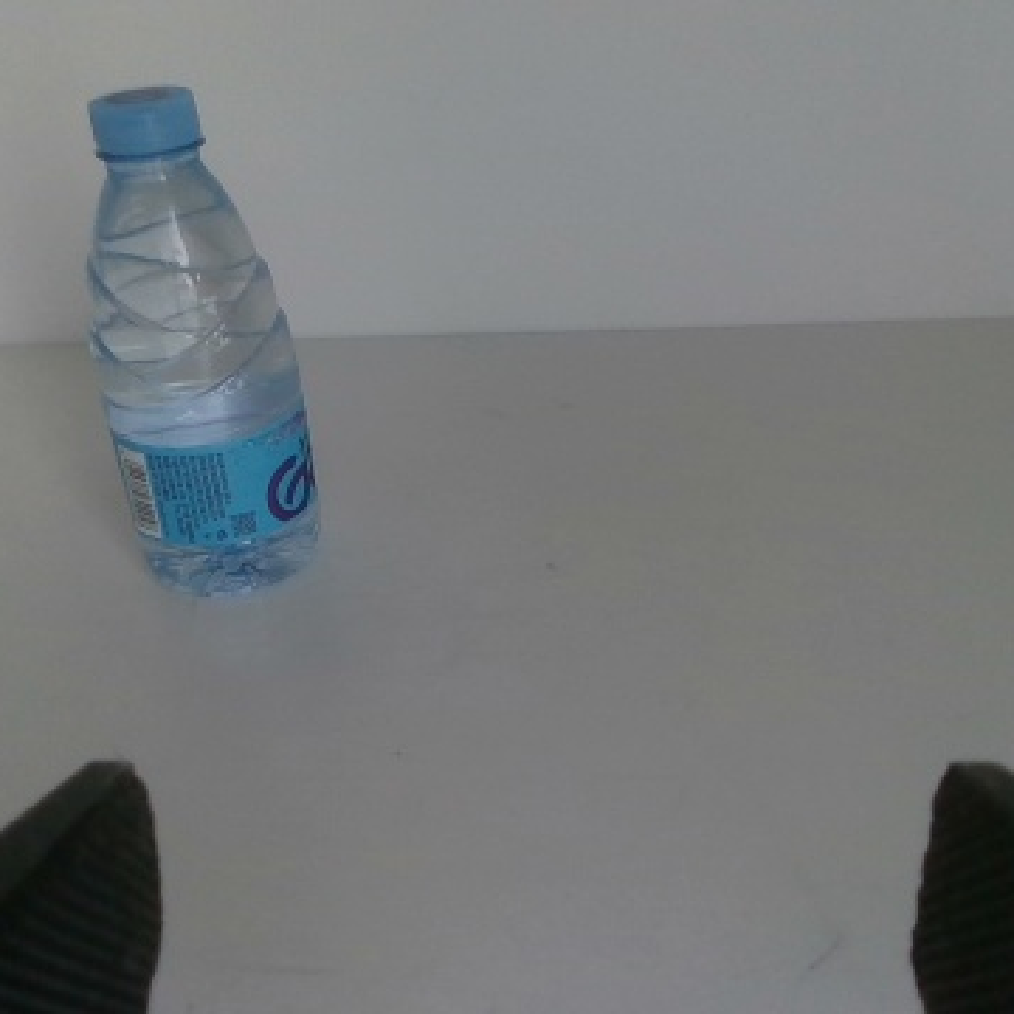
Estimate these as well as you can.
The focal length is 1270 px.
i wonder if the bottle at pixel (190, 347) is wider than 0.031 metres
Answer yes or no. yes
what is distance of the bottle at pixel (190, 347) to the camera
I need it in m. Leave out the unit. 0.382
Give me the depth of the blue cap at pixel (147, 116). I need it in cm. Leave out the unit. 36.0
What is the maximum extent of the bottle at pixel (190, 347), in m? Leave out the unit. 0.166
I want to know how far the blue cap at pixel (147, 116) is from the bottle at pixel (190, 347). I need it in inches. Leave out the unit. 2.6
